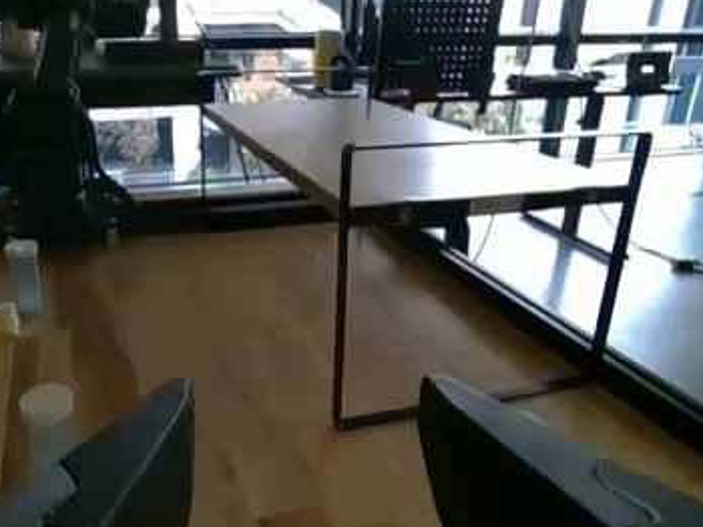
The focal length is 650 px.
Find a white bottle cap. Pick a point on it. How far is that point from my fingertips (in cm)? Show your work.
Where the fingertips would meet: pixel (319, 401), depth ≈ 10.9 cm
White bottle cap: pixel (49, 401), depth ≈ 33.6 cm
Ahead = object depth - fingertip depth = 33.6 - 10.9 = 22.7 cm
Right of the fingertips ≈ -11.8 cm
Down from the fingertips ≈ 3.9 cm
Straight-line distance = sqrt(ahead^2 + right^2 + down^2) = sqrt(22.7^2 + (-11.8)^2 + 3.9^2) = 25.9 cm
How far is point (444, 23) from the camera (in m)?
2.339
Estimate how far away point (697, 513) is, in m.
0.063
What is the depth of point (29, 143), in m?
0.683
